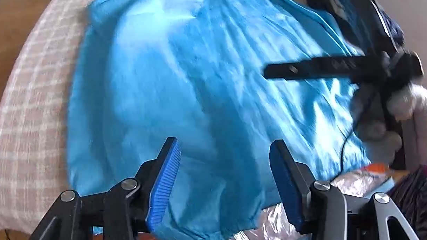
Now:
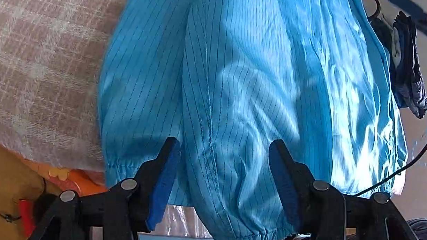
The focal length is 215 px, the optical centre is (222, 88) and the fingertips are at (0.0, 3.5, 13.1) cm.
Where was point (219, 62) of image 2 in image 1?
[121, 137]
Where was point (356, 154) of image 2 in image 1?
[308, 135]
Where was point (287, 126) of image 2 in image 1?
[205, 152]
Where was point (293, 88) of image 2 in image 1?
[203, 120]
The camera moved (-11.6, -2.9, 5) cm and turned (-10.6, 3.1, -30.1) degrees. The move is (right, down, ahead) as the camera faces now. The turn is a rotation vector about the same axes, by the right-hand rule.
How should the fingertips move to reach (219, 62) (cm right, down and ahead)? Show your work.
Same point in image 1: (121, 137)
Lens distortion: too large to triangulate
Estimated depth ≈ 15.0 cm
Right of the camera = (x - centre x) * depth / focal length = (219 - 222) * 15.0 / 215 = -0.2 cm
Down from the camera = (y - centre y) * depth / focal length = (62 - 88) * 15.0 / 215 = -1.8 cm
Offset = (right, down, depth) - fingertips = (-0.2, -1.8, 15.0) - (0.0, 3.5, 13.1) = (-0.2, -5.3, 1.9) cm
Between the fingers? no
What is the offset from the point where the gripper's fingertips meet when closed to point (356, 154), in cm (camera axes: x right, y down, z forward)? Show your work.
Same point in image 1: (308, 135)
Lens distortion: too large to triangulate
Estimated depth ≈ 24.5 cm
Right of the camera ≈ 18.5 cm
Down from the camera ≈ 9.1 cm
Offset = (right, down, depth) - fingertips = (18.5, 9.1, 24.5) - (0.0, 3.5, 13.1) = (18.5, 5.6, 11.4) cm
Between the fingers? no
